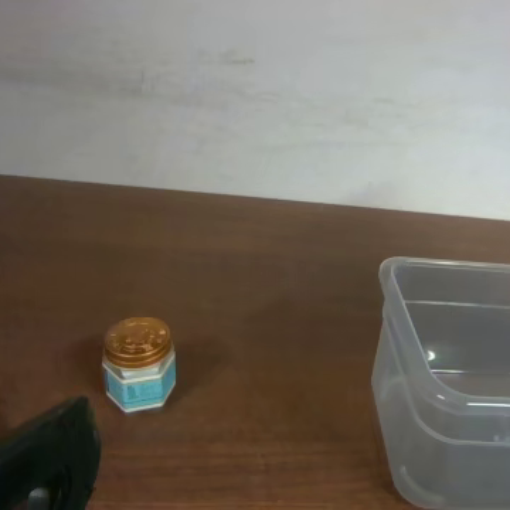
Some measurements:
(1) Was the camera aimed too far left to have the jar centred?
A) no B) yes
Solution: A)
(2) Is the container at (503, 333)'s pixel x-coordinate less than half the image width?
A) yes B) no
Solution: B)
